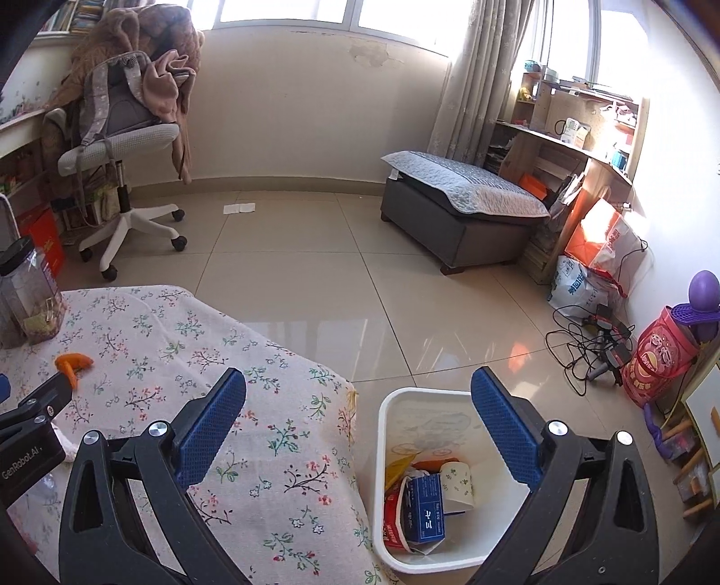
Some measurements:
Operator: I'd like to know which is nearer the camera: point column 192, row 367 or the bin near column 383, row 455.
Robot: bin near column 383, row 455
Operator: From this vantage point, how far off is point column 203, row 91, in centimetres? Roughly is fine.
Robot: 105
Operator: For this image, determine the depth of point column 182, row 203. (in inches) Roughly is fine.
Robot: 50
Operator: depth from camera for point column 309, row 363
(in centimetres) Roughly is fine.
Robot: 33
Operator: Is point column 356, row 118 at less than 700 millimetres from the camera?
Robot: no
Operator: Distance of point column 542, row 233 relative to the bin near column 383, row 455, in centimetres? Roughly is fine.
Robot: 130
